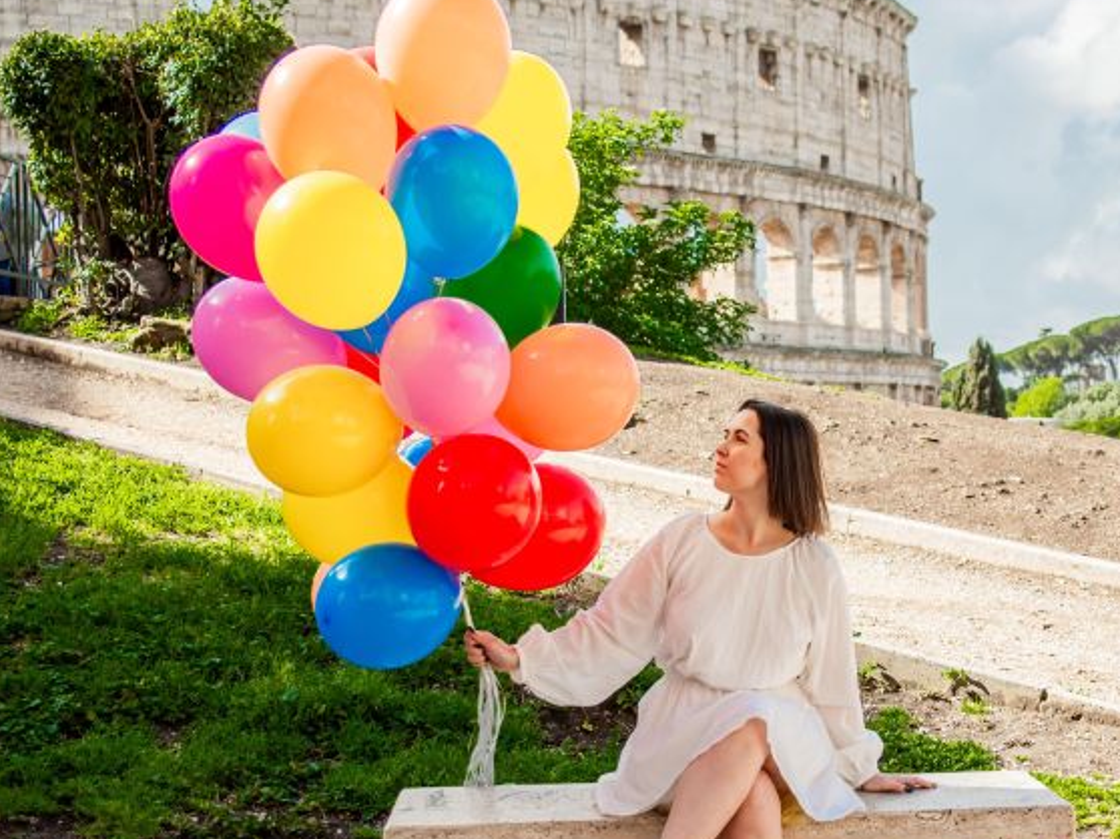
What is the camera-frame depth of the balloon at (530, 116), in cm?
410.2
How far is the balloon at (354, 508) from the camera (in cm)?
374.4
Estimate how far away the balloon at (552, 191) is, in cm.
418.4
